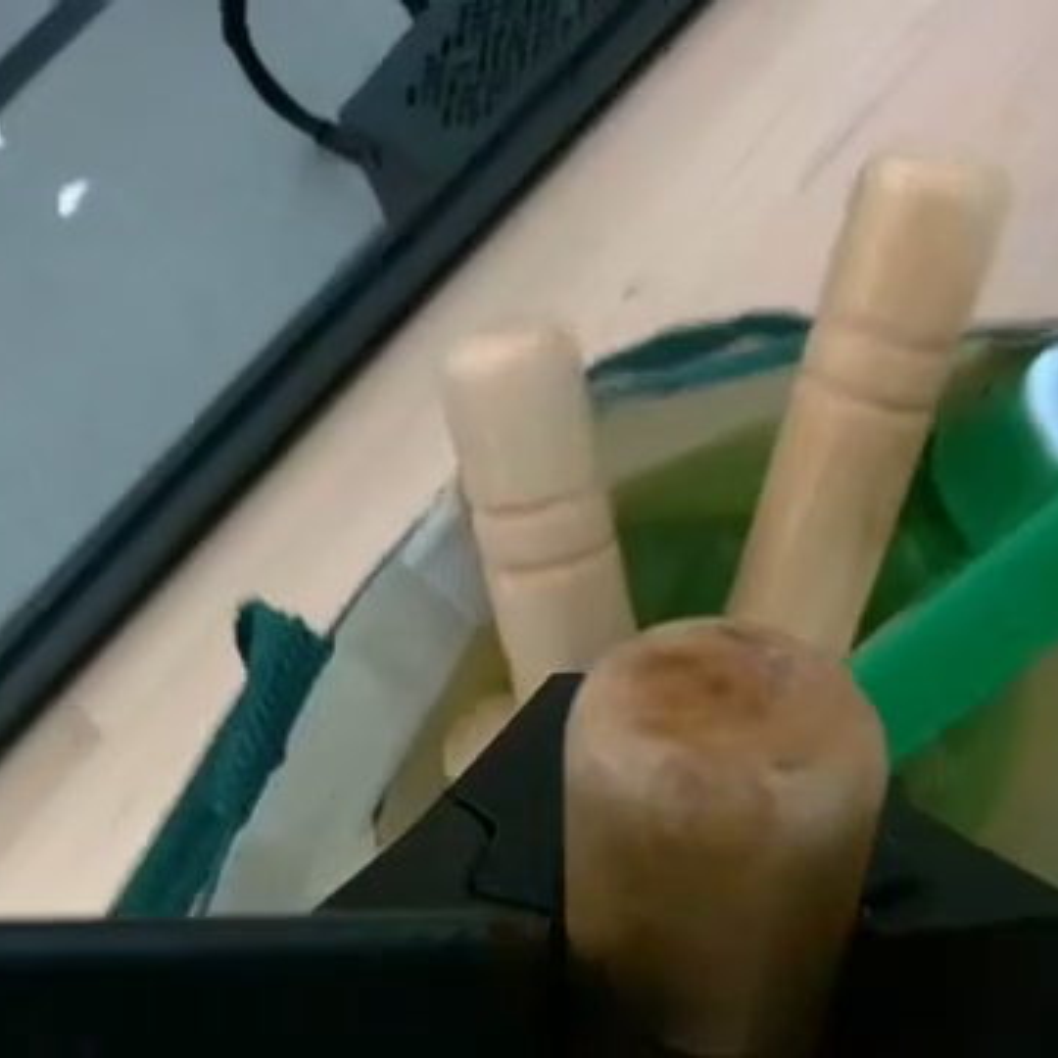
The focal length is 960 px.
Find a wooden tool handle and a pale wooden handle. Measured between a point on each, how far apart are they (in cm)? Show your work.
Wooden tool handle: pixel (683, 924), depth ≈ 6.2 cm
Pale wooden handle: pixel (518, 415), depth ≈ 10.0 cm
Offset in the image plane ≈ 4.0 cm
Depth offset = 10.0 - 6.2 = 3.8 cm
Straight-line distance = √(offset in the image plane² + depth offset²) = √(4.0² + 3.8²) = 5.5 cm
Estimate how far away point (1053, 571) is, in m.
0.084
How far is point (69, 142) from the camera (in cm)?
125.9
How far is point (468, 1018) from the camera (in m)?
0.036
